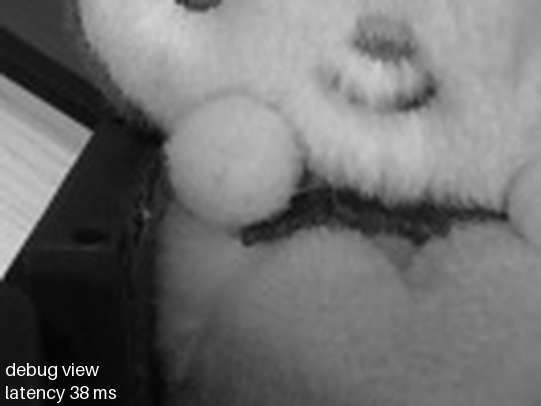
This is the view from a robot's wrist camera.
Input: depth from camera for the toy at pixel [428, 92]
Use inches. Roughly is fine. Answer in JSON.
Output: {"value_in": 3}
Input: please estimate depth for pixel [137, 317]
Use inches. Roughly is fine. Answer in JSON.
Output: {"value_in": 3}
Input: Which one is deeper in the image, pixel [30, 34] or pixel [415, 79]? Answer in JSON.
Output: {"value": "pixel [30, 34]"}
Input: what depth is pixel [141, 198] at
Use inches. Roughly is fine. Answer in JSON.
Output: {"value_in": 3}
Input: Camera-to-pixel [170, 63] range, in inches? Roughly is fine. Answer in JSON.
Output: {"value_in": 3}
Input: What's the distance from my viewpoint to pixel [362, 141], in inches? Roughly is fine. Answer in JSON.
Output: {"value_in": 3}
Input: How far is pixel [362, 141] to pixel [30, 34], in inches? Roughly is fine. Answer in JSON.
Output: {"value_in": 10}
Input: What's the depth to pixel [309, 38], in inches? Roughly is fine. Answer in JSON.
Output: {"value_in": 3}
